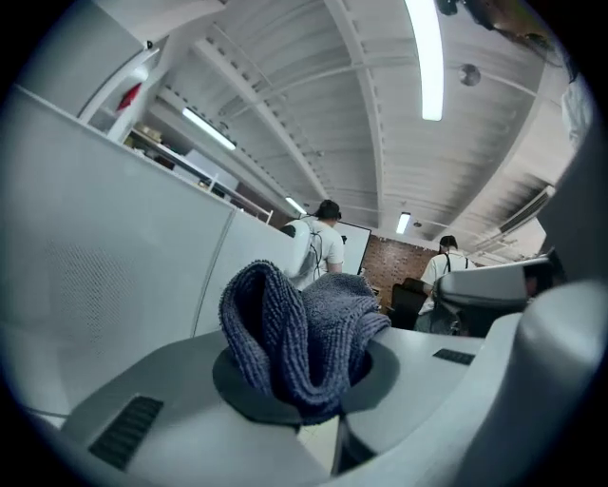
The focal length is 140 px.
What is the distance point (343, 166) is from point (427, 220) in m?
2.627

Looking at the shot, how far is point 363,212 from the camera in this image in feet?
13.548

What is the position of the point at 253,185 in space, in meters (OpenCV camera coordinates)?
(-1.462, -1.664, 4.044)

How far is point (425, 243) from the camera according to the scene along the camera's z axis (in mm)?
3746

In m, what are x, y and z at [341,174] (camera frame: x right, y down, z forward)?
(0.860, -1.441, 2.877)

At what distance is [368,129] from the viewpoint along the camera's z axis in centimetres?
159.9

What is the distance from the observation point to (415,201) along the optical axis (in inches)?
101.89

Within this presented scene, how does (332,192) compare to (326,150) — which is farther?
(332,192)

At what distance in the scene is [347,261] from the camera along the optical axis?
2.024m

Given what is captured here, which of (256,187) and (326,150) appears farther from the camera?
(256,187)

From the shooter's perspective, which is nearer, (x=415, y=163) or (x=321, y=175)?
(x=415, y=163)

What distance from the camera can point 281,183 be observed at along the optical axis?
14.165 feet

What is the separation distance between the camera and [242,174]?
365.8cm

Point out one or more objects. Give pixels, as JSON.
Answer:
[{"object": "pale flat panel", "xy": [105, 258]}, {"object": "cloth", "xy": [299, 334]}]

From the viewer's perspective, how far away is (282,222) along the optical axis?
5331mm

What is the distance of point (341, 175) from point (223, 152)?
9.641 ft

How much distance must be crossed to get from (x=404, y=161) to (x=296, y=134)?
73.27 inches

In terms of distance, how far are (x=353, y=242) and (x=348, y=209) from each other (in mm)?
2620
